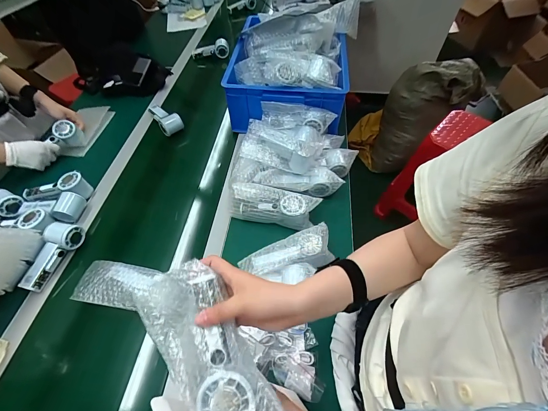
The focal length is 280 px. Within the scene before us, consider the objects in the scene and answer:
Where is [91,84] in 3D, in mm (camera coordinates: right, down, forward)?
(-649, -431, 981)

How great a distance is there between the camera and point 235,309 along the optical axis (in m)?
0.293

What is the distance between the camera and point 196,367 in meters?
0.280

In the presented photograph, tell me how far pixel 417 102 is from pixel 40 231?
1615mm

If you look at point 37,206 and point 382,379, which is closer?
point 382,379

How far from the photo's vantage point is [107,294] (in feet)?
1.743

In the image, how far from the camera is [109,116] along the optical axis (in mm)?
942

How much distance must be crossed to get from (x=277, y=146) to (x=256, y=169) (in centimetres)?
7.7

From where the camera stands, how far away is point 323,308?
31.1cm

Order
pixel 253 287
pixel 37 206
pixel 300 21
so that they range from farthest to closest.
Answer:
pixel 300 21 → pixel 37 206 → pixel 253 287

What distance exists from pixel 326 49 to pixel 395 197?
0.862 metres

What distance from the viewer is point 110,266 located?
1.877 feet

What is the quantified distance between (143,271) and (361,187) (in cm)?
146.6

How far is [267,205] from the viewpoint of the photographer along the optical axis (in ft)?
2.106

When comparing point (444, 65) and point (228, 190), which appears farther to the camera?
point (444, 65)

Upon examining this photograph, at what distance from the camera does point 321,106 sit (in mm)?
741

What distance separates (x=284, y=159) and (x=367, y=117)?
1.408 m

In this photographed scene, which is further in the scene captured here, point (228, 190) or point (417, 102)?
point (417, 102)

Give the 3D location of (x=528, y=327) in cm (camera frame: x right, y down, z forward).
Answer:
(16.7, 8.0, 18.1)

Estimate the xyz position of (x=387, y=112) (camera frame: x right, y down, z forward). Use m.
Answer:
(0.617, -0.510, 1.502)

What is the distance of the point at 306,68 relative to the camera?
0.694m

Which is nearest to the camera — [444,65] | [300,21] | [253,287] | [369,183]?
[253,287]

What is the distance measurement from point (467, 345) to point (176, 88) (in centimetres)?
149.7
